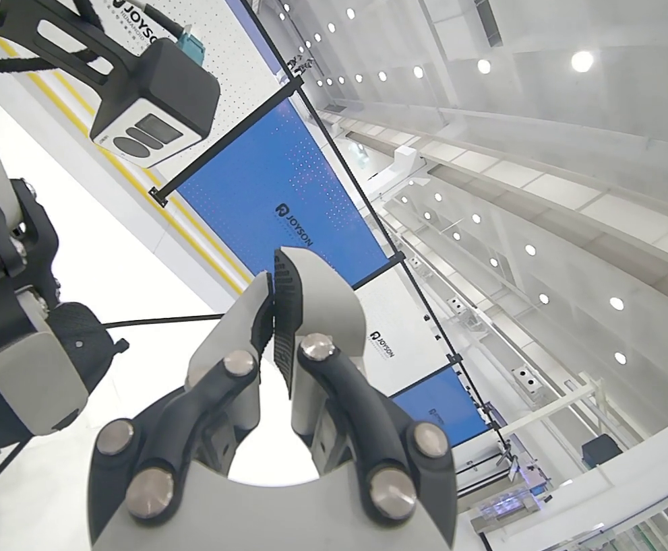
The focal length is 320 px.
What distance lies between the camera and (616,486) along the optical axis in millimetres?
3917

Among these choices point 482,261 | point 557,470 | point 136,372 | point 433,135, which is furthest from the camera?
point 482,261

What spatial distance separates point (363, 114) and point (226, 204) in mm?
5874

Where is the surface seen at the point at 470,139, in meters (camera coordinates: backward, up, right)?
(-5.163, 2.038, 2.070)

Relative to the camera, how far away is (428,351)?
9.813 feet

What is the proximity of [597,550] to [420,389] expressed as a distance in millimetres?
2867

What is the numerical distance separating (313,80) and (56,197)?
707.9 cm

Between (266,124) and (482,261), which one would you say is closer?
(266,124)

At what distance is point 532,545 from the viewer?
3.94 meters

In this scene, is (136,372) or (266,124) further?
(266,124)

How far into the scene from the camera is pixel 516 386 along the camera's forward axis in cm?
497.4

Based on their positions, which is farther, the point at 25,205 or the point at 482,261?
the point at 482,261

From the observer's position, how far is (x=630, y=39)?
2.74 metres

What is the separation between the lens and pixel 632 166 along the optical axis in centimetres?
342.4

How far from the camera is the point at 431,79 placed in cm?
509.4

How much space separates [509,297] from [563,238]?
189.4 cm

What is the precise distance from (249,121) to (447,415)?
3534mm

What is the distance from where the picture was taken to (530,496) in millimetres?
4182

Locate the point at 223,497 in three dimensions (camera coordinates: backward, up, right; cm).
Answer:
(-5.8, -3.9, -1.9)

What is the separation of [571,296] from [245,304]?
5781mm

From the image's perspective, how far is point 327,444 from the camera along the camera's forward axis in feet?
0.27

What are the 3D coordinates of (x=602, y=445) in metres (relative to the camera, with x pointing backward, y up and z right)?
(-4.372, -2.068, 3.247)

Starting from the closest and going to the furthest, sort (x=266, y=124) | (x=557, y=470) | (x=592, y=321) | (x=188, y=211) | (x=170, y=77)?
(x=170, y=77)
(x=266, y=124)
(x=188, y=211)
(x=557, y=470)
(x=592, y=321)
